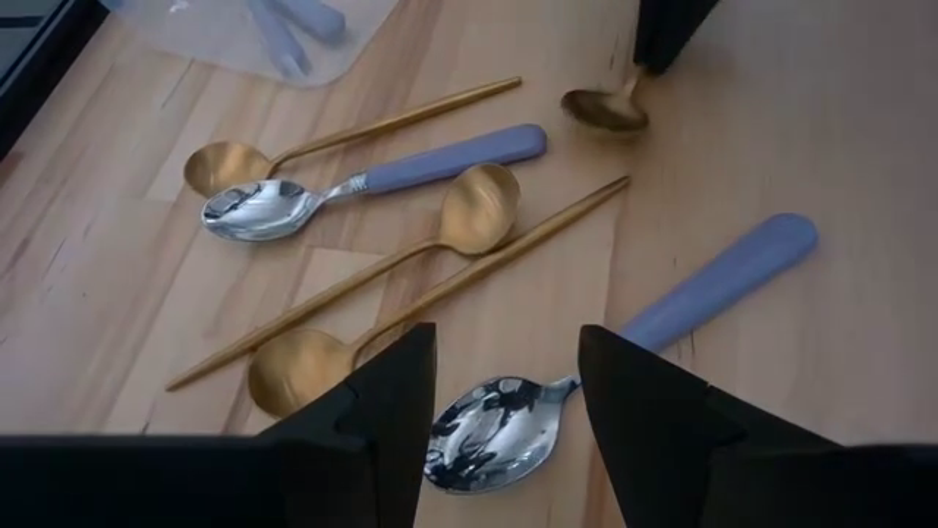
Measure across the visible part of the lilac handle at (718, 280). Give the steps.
Actual size ≈ 1.6 cm
Edge pixels: (708, 266), (734, 303)
Size in pixels = √((734 − 708)² + (303 − 266)²) = 45 px
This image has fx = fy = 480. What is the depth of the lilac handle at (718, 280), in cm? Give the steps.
Distance = focal length × actual size / size in pixels = 480 × 1.6 / 45 = 17.1 cm
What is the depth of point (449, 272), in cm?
20.7
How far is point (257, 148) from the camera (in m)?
0.264
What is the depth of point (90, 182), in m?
0.279
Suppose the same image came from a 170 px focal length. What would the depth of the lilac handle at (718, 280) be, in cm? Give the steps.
Distance = focal length × actual size / size in pixels = 170 × 1.6 / 45 = 6.0 cm
